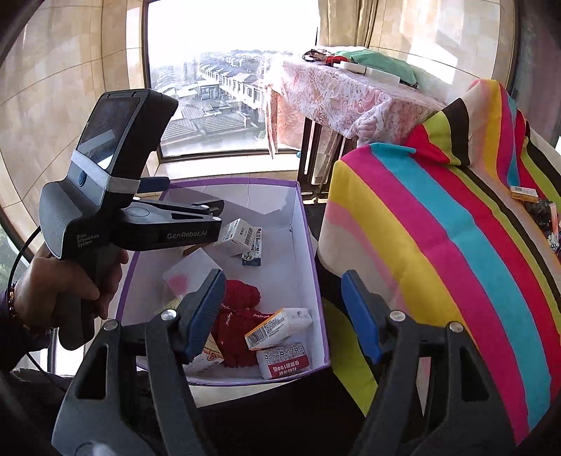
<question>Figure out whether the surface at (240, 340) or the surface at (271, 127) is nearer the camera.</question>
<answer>The surface at (240, 340) is closer to the camera.</answer>
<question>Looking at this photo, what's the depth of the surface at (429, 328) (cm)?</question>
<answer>Maybe 6.4 cm.</answer>
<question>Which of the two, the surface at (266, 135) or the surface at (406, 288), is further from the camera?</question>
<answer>The surface at (266, 135) is further.</answer>
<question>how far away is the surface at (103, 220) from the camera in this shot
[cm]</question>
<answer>About 8.7 cm from the camera.</answer>
